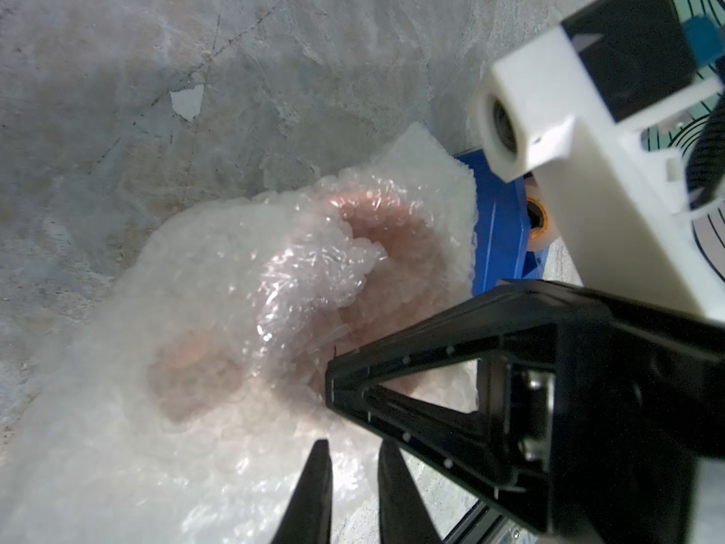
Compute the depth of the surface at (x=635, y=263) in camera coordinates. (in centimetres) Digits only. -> 9.1
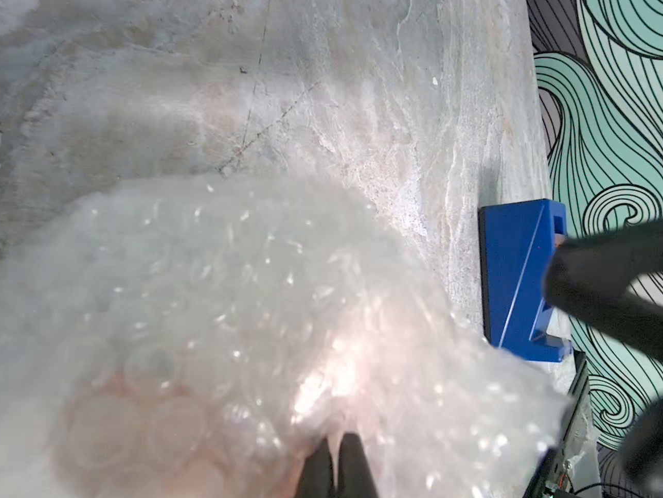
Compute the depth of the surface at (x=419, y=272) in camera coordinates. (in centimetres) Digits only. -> 27.7
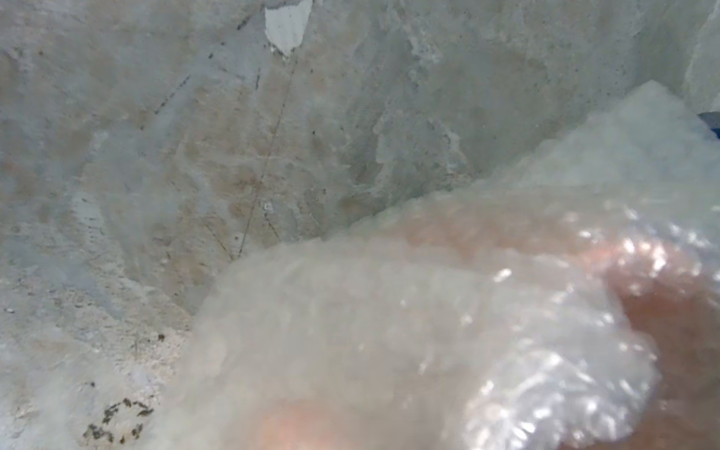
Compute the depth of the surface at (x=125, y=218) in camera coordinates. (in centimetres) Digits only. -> 14.2
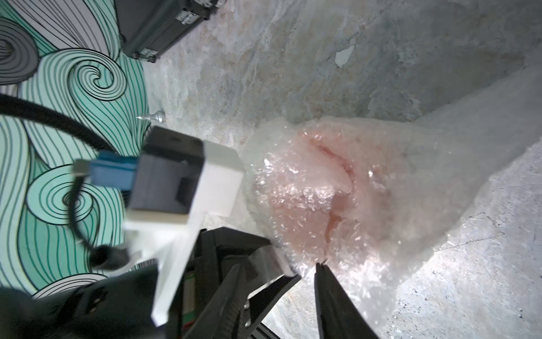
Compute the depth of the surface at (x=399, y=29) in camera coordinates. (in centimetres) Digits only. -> 16.2
